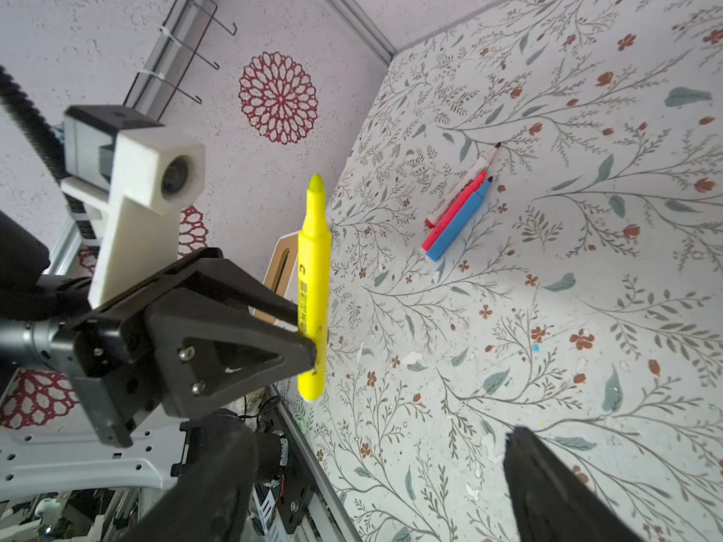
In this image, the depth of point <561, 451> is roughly 24.5 centimetres.
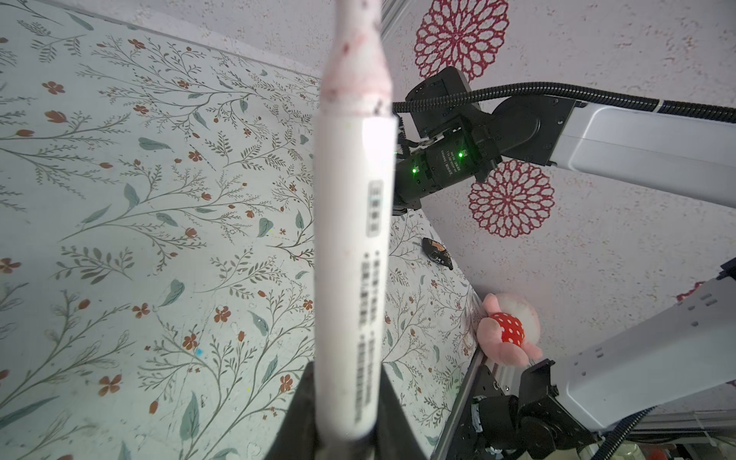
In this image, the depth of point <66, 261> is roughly 21.8 centimetres.
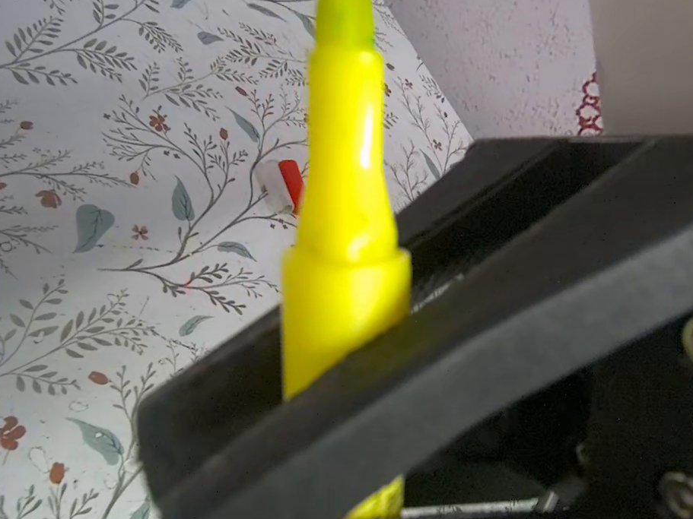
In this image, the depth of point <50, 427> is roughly 27.0 centimetres.
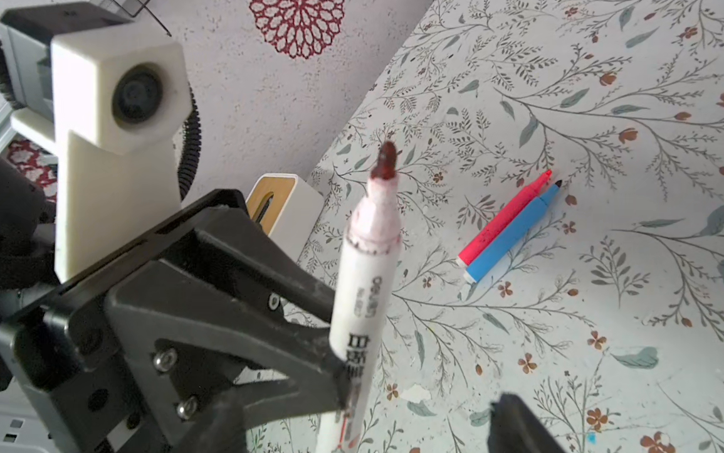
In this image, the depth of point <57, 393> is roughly 14.4 centimetres.
